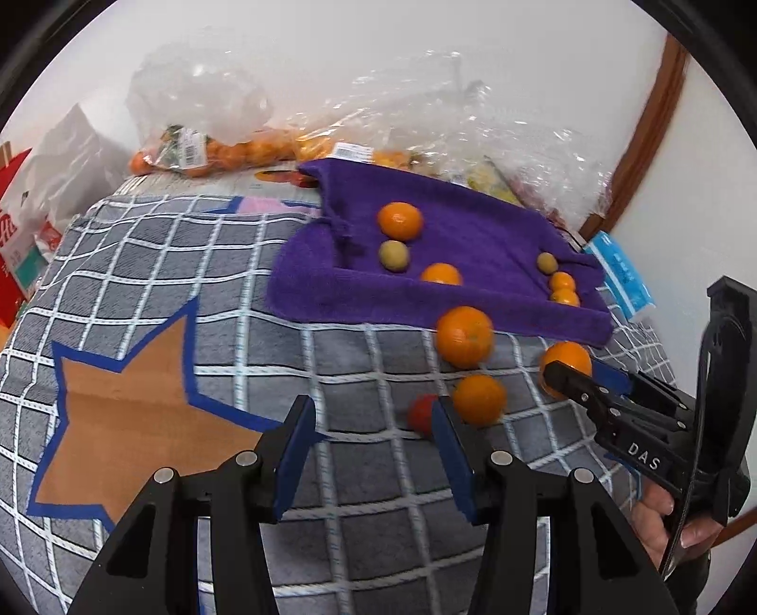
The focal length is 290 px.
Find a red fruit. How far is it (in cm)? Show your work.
Pixel: (419, 415)
Edges: (418, 433), (424, 394)
Size in the image = √((424 − 418)² + (433 − 394)²) = 39 px
True size ≈ 2.2 cm
Distance from the camera = focal length × true size / size in the image = 290 × 2.2 / 39 = 16.4 cm
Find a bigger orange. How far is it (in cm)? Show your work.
Pixel: (463, 329)
Edges: (465, 306), (465, 368)
Size in the image = 368 − 306 = 62 px
True size ≈ 4.2 cm
Distance from the camera = focal length × true size / size in the image = 290 × 4.2 / 62 = 19.6 cm
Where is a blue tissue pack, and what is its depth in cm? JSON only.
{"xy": [621, 276], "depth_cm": 34.1}
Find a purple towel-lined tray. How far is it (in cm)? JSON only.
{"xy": [330, 276], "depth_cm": 17.0}
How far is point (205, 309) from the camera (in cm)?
16.7
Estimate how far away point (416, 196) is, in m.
0.33
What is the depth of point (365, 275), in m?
0.18
